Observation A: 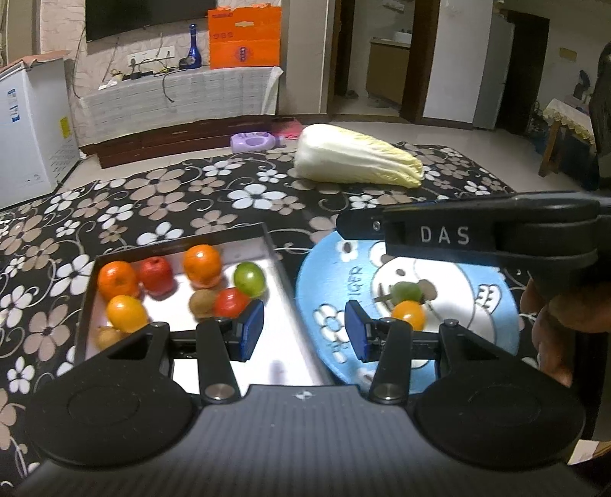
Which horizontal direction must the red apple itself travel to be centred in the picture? right
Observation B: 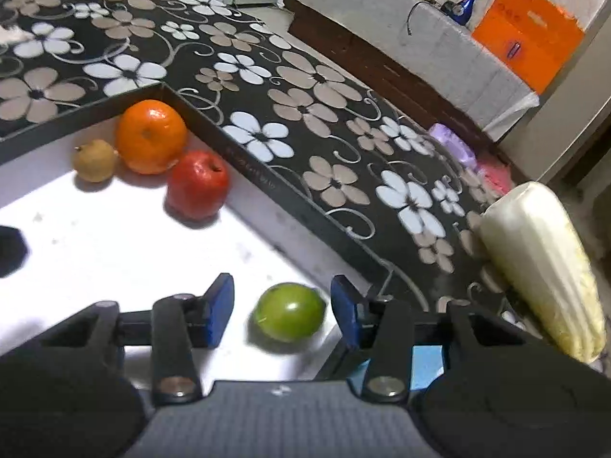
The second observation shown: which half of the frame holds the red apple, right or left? left
